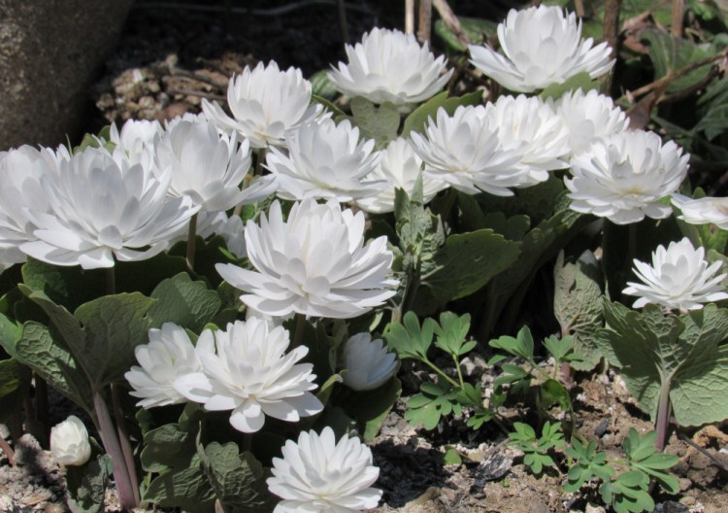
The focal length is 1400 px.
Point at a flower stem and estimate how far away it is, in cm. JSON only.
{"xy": [125, 441], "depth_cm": 45.9}
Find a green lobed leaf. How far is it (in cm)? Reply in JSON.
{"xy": [579, 306], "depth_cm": 54.1}
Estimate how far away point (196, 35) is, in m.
0.796
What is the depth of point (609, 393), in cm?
54.6
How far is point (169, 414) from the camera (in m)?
0.463
